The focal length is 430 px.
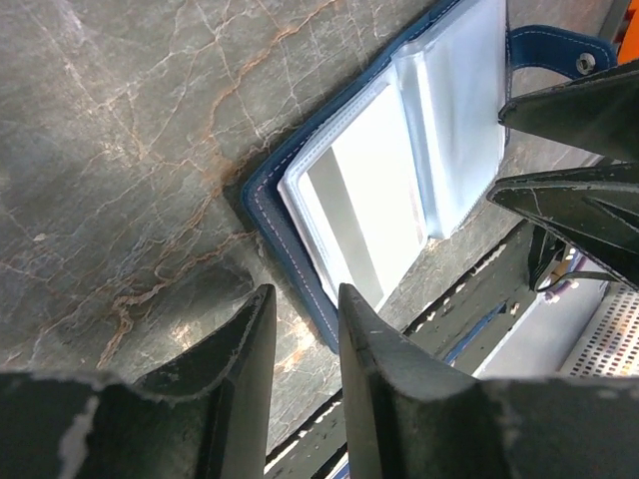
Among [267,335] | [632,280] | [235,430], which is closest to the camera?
[235,430]

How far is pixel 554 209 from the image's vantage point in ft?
0.591

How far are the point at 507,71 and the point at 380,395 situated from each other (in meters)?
0.195

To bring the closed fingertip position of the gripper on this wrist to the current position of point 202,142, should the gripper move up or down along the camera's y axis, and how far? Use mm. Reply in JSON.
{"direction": "up", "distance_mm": 46}

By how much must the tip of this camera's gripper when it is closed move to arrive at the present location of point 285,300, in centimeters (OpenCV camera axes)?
(-0.8, 0.4, 1.5)

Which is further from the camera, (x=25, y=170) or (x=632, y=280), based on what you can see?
(x=632, y=280)

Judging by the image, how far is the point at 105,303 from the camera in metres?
0.113

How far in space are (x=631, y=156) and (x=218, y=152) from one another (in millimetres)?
197

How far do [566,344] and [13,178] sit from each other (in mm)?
762

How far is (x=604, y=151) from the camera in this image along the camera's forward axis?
0.686ft

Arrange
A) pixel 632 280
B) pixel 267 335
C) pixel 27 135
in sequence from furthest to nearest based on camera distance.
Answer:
pixel 632 280 → pixel 267 335 → pixel 27 135

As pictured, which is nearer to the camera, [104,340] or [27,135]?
[27,135]

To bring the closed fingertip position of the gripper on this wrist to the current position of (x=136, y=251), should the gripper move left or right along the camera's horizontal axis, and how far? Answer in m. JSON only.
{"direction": "left", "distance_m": 0.044}

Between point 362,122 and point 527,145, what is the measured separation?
18.5 cm

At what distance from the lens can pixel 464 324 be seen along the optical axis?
315 millimetres

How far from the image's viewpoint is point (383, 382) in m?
0.069

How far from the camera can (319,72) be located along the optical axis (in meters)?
0.137

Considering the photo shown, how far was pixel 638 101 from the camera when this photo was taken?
0.182 meters

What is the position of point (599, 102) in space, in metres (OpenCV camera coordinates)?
(0.121, -0.060, 0.188)

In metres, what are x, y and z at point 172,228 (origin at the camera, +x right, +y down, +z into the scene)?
(-0.041, -0.003, 0.119)

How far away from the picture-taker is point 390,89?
15.1 cm

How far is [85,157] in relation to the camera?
3.83 inches

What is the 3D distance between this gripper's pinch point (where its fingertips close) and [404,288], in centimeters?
9.6

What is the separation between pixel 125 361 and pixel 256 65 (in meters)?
0.093

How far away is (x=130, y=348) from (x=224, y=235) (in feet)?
0.140

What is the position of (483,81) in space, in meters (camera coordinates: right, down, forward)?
(0.071, -0.069, 0.189)
